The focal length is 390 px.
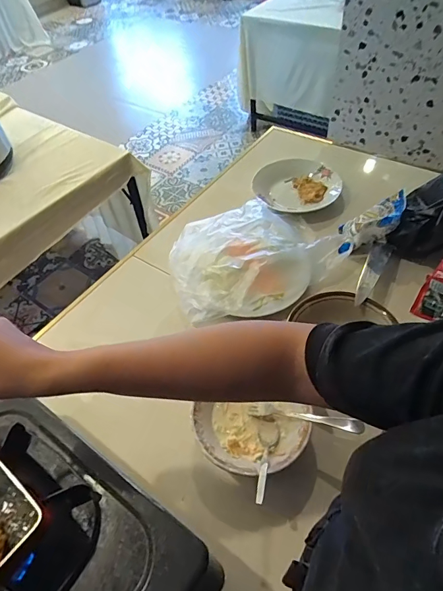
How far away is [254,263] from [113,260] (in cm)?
159.5

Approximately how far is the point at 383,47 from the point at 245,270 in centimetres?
147.7

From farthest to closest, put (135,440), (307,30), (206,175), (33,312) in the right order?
(206,175), (307,30), (33,312), (135,440)

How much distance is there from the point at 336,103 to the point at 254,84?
37.59 inches

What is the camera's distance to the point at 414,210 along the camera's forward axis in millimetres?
725

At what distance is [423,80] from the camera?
154.2 cm

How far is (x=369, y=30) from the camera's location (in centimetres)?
158.8

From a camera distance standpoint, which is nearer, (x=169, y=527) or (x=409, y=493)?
(x=409, y=493)

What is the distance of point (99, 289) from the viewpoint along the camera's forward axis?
0.794 metres

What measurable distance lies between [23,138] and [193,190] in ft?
3.718

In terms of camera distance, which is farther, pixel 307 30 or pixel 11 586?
pixel 307 30

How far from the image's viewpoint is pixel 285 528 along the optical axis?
1.664 feet

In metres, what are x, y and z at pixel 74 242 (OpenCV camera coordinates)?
(-0.856, -0.310, 2.282)

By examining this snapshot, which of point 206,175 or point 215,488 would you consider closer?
point 215,488

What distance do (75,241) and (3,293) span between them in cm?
47.5

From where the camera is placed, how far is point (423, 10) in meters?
1.401

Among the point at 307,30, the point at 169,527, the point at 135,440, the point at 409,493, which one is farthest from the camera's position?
the point at 307,30

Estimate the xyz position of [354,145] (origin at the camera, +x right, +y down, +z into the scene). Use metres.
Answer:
(0.653, -0.733, 1.911)

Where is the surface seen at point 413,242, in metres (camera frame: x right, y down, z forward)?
(0.359, -0.100, 0.733)

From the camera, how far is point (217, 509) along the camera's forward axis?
0.524 meters

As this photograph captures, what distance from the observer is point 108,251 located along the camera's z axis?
2.201 metres

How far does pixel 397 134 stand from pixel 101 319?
163.4 centimetres

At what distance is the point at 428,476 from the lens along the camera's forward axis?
0.239 m
